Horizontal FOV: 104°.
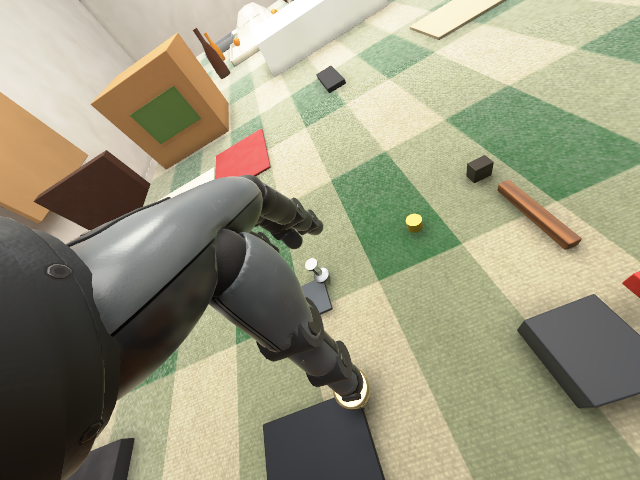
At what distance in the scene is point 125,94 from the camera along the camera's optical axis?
0.932 meters

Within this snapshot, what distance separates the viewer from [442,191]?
1.612 feet

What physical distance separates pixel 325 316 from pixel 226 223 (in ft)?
1.279

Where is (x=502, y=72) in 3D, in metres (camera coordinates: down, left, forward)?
(-0.407, -0.444, 0.605)

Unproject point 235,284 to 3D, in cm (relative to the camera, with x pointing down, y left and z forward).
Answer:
(1.5, 2.8, 8.2)

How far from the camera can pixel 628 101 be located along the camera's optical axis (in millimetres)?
436

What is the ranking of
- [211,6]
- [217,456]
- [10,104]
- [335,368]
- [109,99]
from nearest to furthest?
[335,368] → [217,456] → [109,99] → [10,104] → [211,6]

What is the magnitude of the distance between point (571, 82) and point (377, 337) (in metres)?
0.645

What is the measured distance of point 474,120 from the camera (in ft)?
1.830

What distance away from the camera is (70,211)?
141.4 cm

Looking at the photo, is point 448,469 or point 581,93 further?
point 581,93

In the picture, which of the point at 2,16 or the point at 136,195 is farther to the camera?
the point at 2,16

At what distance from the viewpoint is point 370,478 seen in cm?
30.1

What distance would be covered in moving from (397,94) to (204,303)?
0.844 metres

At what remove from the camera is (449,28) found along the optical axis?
800mm

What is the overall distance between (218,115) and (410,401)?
1.202m

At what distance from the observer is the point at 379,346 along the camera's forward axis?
0.386 metres

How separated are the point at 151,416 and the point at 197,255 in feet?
2.001

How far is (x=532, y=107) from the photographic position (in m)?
0.513

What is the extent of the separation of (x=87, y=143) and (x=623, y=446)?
12.719ft

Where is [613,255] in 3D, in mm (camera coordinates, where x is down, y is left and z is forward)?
(21, -389, 330)

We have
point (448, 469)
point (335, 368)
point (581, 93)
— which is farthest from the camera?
point (581, 93)

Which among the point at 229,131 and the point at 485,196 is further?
the point at 229,131
